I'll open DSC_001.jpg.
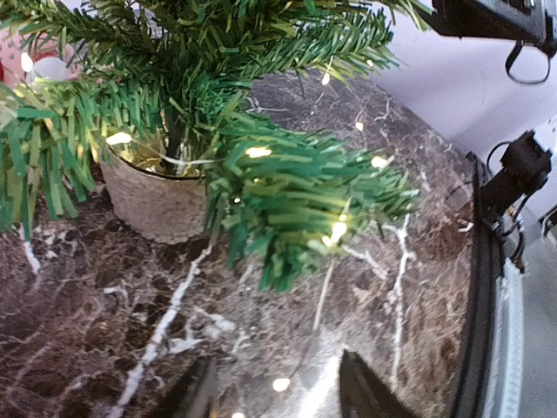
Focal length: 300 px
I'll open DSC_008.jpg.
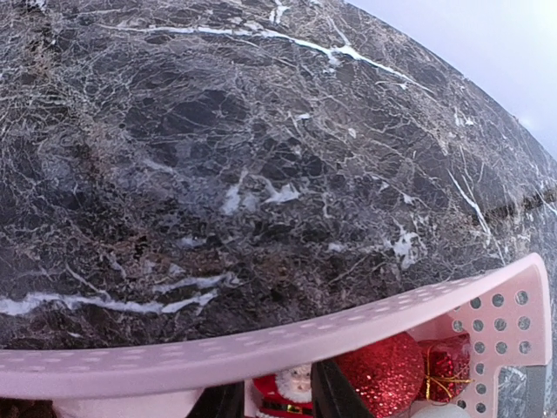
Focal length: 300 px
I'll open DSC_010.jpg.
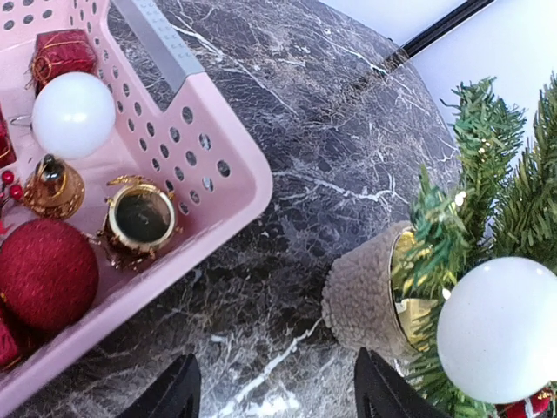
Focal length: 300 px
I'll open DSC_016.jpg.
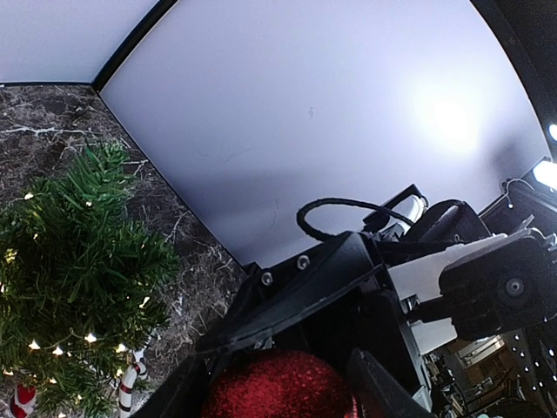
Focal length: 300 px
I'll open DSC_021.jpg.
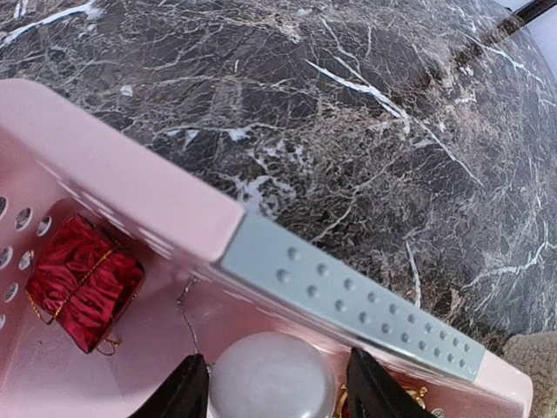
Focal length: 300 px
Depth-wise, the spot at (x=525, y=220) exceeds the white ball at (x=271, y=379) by 5.3 inches.
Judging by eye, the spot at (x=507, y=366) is 2.7 inches from the camera.
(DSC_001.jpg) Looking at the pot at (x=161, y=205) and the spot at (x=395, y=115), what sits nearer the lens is the pot at (x=161, y=205).
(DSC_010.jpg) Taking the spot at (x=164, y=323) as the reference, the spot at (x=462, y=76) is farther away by 17.8 inches.
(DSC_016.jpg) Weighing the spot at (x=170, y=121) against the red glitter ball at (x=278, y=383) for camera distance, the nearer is the red glitter ball at (x=278, y=383).
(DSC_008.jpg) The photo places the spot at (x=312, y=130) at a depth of 7.1 inches.
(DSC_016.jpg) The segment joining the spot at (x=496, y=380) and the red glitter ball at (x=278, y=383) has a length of 210.7 inches.
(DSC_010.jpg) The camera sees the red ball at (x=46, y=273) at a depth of 3.6 inches.
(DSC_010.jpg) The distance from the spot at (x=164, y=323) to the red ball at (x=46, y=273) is 3.1 inches.
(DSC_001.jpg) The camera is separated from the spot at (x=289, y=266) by 2.7 inches.
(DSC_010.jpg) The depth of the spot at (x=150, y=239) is 5.2 inches.
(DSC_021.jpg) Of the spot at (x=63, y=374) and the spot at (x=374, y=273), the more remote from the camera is the spot at (x=374, y=273).
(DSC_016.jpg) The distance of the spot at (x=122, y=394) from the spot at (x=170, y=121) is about 28.3 inches.
